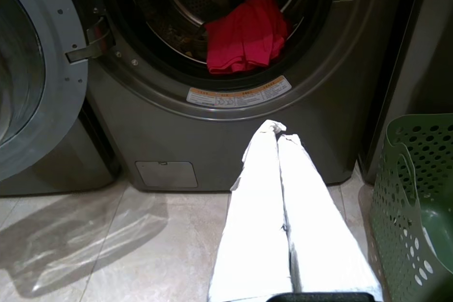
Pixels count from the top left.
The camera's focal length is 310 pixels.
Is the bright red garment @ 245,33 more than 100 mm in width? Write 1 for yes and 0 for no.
1

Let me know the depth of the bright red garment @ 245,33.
around 74.2 cm

